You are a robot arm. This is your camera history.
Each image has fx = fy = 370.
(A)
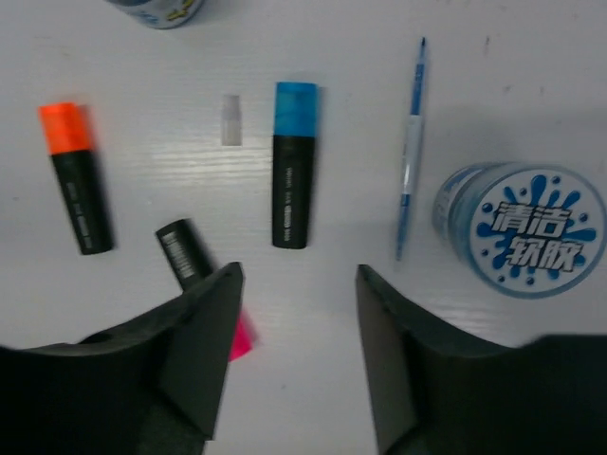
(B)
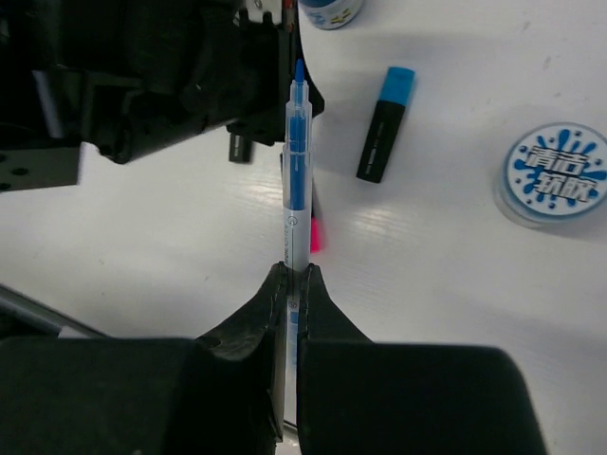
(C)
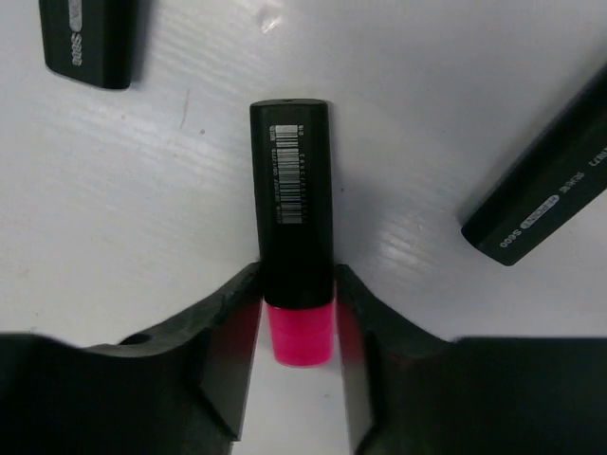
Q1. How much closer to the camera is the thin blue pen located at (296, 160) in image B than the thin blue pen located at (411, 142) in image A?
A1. 0.114 metres

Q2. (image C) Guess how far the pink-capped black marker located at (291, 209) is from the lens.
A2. 0.121 metres

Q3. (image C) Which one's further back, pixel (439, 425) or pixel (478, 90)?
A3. Pixel (478, 90)

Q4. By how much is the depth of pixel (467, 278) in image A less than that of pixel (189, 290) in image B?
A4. 0.170 metres

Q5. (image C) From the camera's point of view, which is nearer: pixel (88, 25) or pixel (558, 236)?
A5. Pixel (88, 25)

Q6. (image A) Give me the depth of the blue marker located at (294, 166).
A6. 0.232 metres

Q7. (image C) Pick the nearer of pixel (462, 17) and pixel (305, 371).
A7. Pixel (462, 17)

